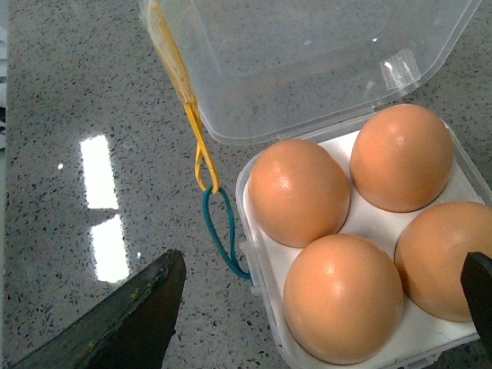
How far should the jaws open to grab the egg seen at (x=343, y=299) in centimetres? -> 4
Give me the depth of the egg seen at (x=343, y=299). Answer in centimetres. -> 11
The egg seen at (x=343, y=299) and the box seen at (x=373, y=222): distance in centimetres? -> 5
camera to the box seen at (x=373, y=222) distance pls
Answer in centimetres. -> 15
